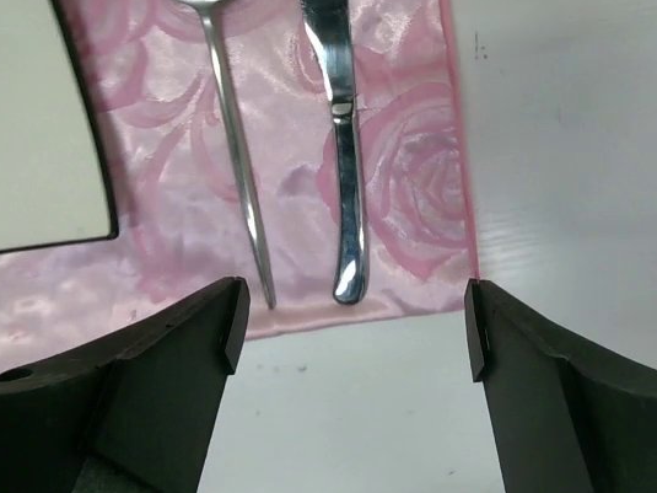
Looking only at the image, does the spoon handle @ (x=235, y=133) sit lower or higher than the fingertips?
higher

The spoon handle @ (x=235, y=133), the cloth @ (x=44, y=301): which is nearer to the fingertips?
spoon handle

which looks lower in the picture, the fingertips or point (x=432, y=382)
point (x=432, y=382)

